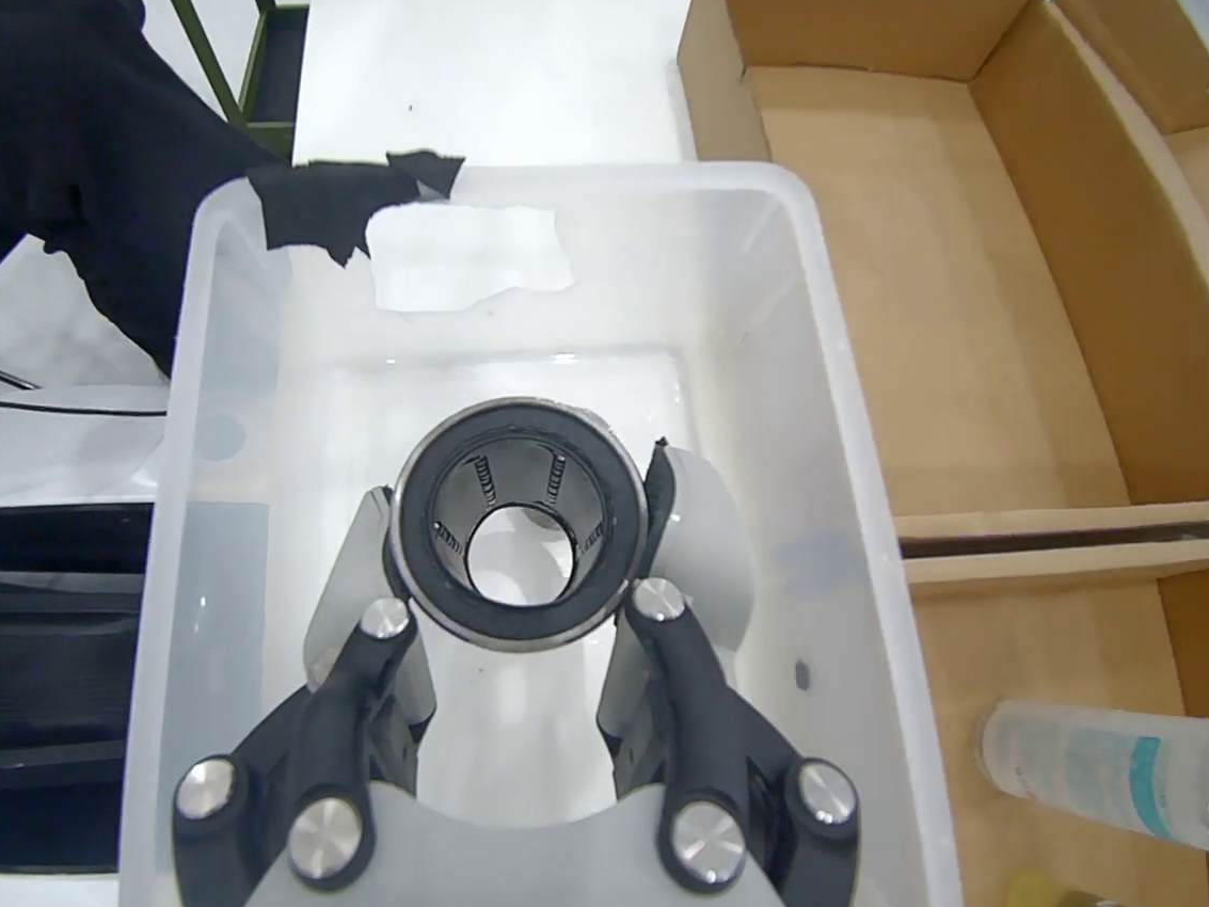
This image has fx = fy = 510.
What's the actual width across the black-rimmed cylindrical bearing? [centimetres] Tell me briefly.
A gripper closing on the black-rimmed cylindrical bearing needs an opening of about 5.1 centimeters.

